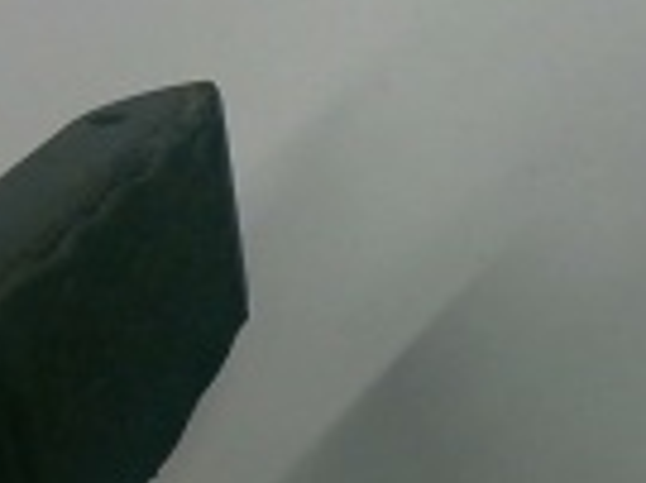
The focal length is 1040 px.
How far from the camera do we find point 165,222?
0.089m

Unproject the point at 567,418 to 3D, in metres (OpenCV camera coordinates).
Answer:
(0.026, 0.019, 0.110)

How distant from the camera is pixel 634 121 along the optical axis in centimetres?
12.2

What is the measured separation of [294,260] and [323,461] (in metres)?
0.025

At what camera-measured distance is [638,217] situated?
117 millimetres

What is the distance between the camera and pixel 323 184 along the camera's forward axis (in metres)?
0.132

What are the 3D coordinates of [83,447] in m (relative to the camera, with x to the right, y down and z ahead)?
(-0.016, 0.014, 0.079)

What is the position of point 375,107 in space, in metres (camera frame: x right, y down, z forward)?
(0.007, -0.017, 0.135)

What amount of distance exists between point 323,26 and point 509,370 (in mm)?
56

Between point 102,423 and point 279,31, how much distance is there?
0.252 feet

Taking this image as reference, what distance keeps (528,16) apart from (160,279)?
68mm

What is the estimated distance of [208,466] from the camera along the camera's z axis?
12.1cm

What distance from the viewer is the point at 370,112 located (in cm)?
13.5

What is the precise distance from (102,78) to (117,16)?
0.010 metres

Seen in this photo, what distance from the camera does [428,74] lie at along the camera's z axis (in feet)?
0.442

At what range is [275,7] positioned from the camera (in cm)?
14.7

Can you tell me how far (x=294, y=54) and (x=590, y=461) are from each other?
67 mm

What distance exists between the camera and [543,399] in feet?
0.366
